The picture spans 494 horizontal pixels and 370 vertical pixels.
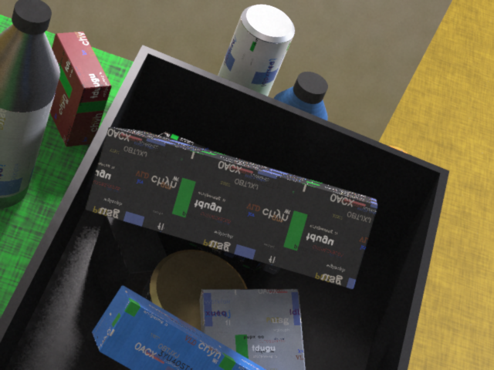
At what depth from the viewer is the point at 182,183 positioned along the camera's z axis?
40.80 inches

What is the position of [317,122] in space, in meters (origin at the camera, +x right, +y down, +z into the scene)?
(0.064, -0.057, 1.253)

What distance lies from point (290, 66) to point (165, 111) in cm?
50.8

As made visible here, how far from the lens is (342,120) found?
5.958 ft

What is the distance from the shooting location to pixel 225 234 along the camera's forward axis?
1.034 meters

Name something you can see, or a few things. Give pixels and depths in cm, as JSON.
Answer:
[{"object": "bottle", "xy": [24, 95], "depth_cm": 113.4}, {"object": "block", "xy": [125, 256], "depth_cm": 115.3}]

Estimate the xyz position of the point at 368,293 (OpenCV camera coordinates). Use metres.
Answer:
(0.113, 0.101, 1.291)

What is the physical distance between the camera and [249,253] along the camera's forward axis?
3.389 feet

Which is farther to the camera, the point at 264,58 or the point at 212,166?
the point at 264,58

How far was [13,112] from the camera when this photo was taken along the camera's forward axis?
1.145 m

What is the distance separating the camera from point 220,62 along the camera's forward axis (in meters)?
1.785

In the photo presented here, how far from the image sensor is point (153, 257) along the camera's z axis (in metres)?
1.162

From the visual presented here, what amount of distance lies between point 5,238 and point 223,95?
0.764ft

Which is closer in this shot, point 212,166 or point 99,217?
point 212,166

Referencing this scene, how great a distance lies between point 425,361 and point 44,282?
3.702ft

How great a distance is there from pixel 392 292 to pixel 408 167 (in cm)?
11.4

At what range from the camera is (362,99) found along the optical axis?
1.787 m

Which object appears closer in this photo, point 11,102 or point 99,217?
point 11,102
